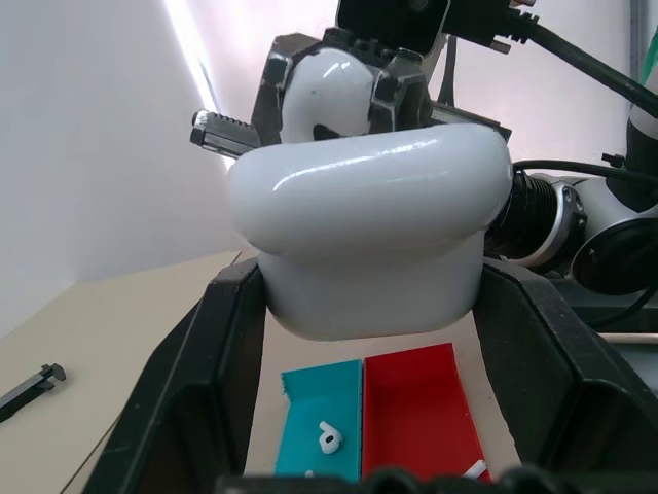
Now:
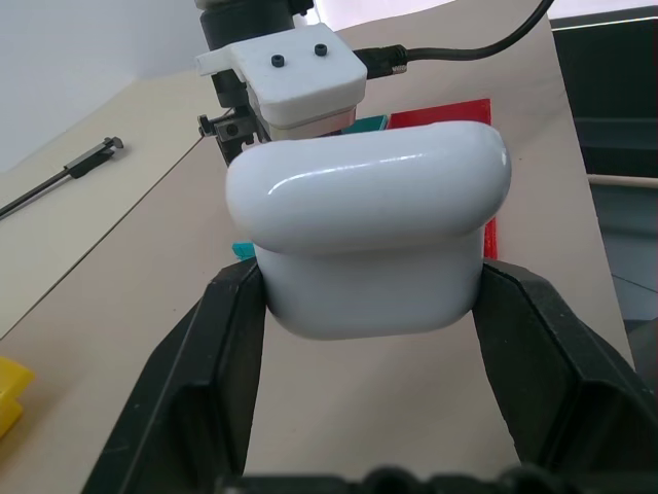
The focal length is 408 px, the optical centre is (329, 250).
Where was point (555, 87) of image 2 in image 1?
hidden
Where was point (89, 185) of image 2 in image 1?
[22, 428]
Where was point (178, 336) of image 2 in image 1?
on the gripper
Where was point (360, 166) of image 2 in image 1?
moved
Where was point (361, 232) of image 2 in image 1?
moved
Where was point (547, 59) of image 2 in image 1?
hidden
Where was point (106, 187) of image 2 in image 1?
[43, 435]
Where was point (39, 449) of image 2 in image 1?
out of view
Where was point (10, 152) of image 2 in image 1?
out of view
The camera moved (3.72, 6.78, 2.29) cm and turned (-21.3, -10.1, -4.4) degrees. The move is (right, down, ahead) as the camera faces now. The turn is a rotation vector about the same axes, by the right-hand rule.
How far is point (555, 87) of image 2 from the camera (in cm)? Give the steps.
Match in image 1: hidden, so can't triangulate
Depth ≈ 32.7 cm
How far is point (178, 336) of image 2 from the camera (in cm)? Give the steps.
Match in image 1: it moves with the camera, so can't triangulate
Depth ≈ 6.9 cm
